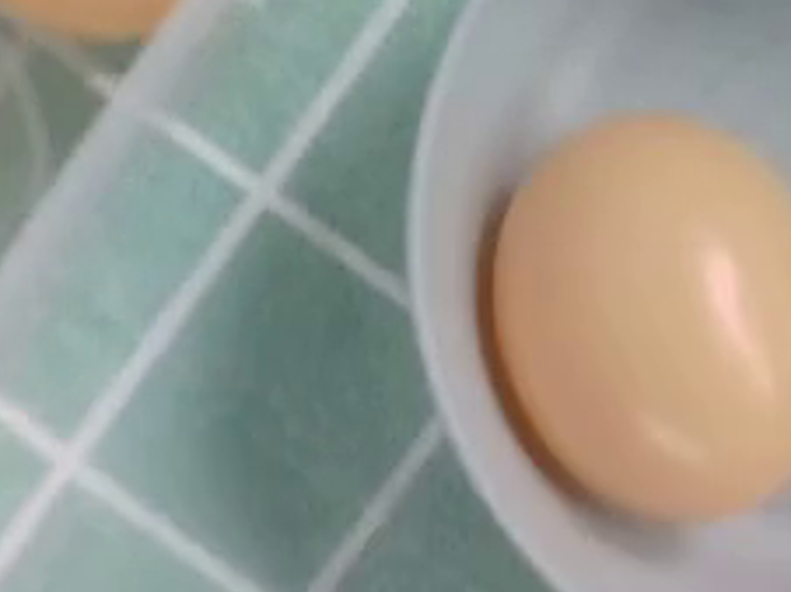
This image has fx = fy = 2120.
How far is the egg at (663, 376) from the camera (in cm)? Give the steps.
True span ≈ 5.0 cm
Endpoints: (663, 117), (663, 520)
Span in pixels = 520 - 117 = 403 px
Depth = focal length · true span / span in pixels = 2120 · 5.0 / 403 = 26.3 cm
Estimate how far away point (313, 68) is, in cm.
30.2
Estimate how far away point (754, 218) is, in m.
0.262
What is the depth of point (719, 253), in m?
0.258
